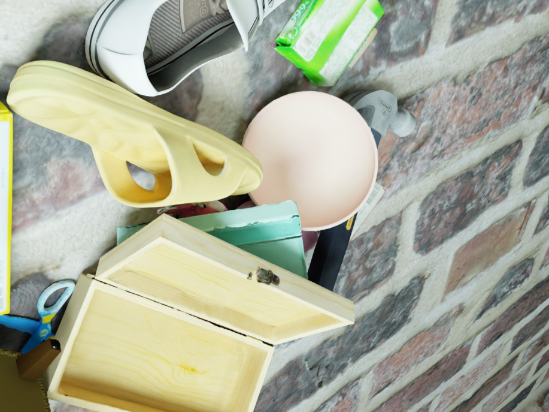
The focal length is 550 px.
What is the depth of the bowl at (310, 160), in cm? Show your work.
Edges: (309, 91), (309, 231)
Physical span across the line of sight ~ 15.9 cm
Apparent span = 231 - 91 = 140 px
Depth = focal length * physical span / apparent span = 550 * 15.9 / 140 = 62.5 cm
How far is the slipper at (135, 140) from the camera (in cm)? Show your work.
Edges: (14, 76), (254, 190)
Physical span across the line of sight ~ 23.9 cm
Apparent span = sqrt((254 - 14)**2 + (190 - 76)**2) = 266 px
Depth = focal length * physical span / apparent span = 550 * 23.9 / 266 = 49.4 cm
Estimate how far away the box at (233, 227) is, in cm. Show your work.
Edges: (117, 228), (306, 262)
Physical span across the line of sight ~ 20.7 cm
Apparent span = sqrt((306 - 117)**2 + (262 - 228)**2) = 192 px
Depth = focal length * physical span / apparent span = 550 * 20.7 / 192 = 59.3 cm
